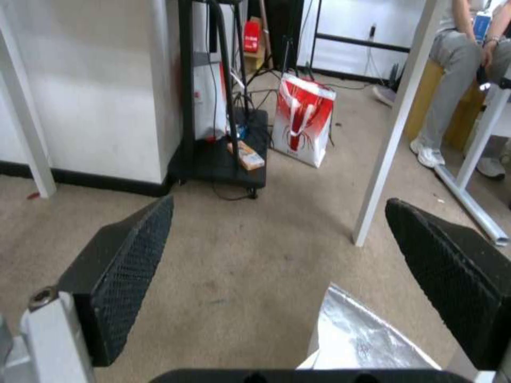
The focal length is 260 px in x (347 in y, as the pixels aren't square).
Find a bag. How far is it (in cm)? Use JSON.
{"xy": [304, 101], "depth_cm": 128.5}
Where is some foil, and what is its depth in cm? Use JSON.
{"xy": [352, 338], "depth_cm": 44.1}
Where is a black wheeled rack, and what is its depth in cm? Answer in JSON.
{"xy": [203, 160], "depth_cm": 114.8}
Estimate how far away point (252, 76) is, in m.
2.391
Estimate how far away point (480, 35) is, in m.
1.521
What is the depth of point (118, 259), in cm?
7.1
